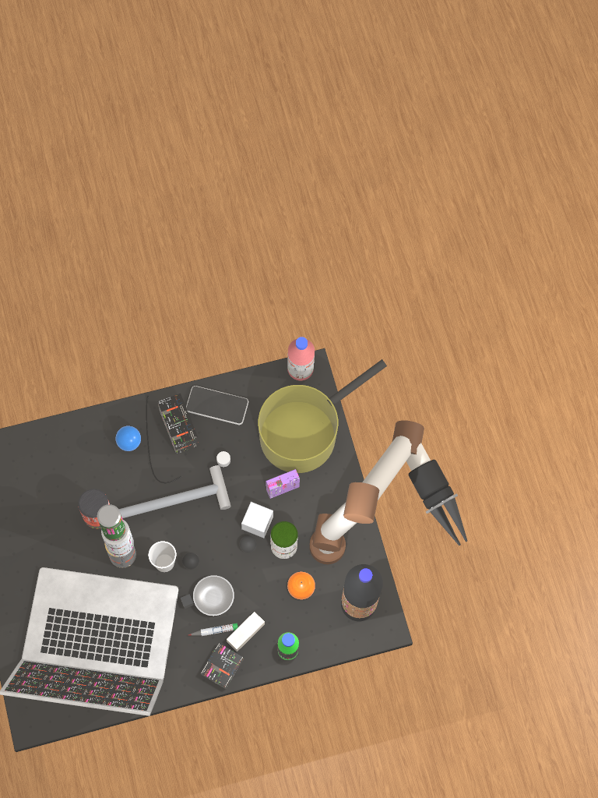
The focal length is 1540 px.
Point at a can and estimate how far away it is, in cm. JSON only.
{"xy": [284, 539], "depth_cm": 372.1}
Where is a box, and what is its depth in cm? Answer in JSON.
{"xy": [222, 665], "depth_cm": 370.9}
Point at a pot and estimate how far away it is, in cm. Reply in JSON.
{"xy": [303, 424], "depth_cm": 394.6}
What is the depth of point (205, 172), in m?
5.113
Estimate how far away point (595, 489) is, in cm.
476.4
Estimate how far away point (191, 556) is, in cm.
378.5
